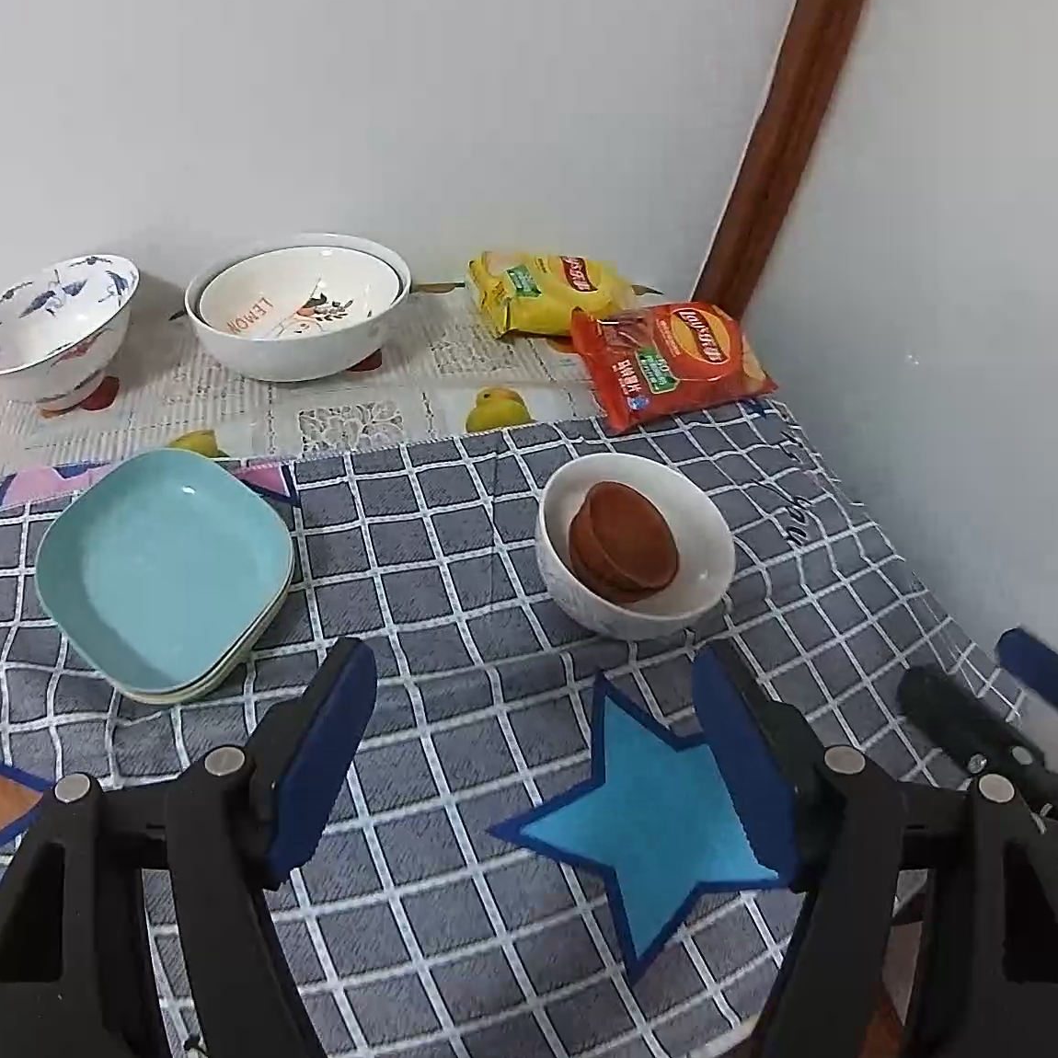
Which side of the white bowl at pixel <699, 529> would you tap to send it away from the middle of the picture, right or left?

left

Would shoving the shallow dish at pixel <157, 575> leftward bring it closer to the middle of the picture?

no

